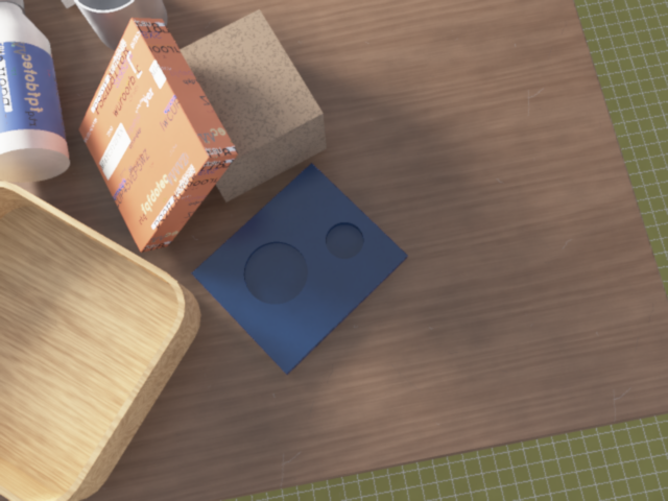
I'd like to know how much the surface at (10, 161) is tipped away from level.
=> About 90°
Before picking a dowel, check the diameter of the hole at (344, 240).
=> About 1 in
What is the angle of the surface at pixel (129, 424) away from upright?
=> About 0°
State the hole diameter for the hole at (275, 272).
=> About 2 in
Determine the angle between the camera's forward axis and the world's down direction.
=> About 14°
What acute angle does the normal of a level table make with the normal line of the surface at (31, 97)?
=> About 41°
